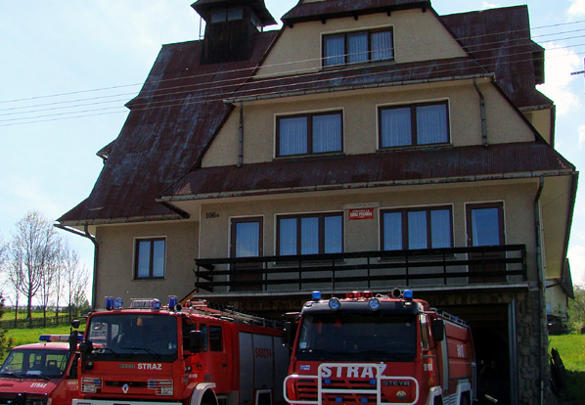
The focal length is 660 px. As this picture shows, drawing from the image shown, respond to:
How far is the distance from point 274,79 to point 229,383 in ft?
36.1

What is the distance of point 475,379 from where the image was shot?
58.0ft

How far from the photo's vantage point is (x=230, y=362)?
13.7 meters

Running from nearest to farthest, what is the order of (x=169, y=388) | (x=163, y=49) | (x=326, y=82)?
(x=169, y=388), (x=326, y=82), (x=163, y=49)

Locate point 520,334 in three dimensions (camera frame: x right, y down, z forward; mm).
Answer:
(6049, 3482, 17607)

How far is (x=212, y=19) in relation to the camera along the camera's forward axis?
94.0 feet

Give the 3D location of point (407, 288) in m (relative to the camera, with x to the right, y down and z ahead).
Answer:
(3.13, 2.33, 18.09)

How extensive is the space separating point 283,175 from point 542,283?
311 inches

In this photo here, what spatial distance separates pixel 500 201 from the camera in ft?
61.2

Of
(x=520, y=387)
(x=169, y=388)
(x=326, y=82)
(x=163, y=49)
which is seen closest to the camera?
(x=169, y=388)

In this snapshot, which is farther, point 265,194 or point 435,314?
point 265,194

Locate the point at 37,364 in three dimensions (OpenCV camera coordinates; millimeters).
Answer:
(-5851, 3715, 15238)

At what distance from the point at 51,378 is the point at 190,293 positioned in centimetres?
587

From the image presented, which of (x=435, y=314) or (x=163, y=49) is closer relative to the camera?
(x=435, y=314)

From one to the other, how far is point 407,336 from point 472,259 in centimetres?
751

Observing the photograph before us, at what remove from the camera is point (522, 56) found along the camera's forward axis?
2338 cm

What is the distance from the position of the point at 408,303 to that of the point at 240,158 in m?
11.0

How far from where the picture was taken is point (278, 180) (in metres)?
19.9

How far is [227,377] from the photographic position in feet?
44.1

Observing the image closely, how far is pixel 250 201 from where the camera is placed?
819 inches

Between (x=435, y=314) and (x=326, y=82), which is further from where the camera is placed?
(x=326, y=82)

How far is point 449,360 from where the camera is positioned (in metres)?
13.1

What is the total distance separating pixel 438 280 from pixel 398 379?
8405 millimetres
